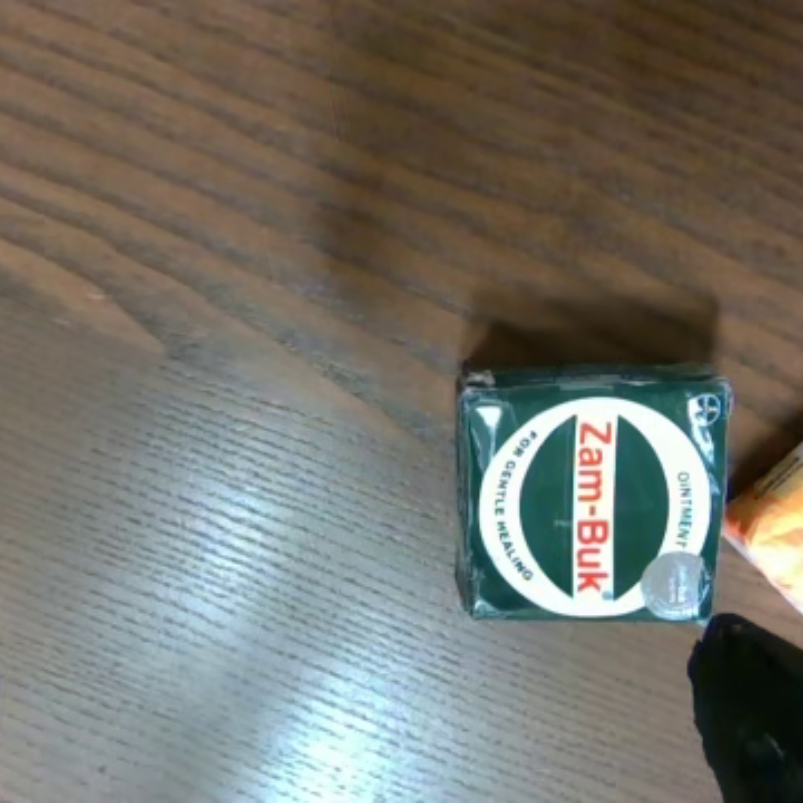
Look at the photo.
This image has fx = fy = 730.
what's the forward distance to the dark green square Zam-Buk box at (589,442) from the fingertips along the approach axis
8.0 cm in the pointing direction.
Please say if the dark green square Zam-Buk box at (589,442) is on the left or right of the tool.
Going by the photo, right.
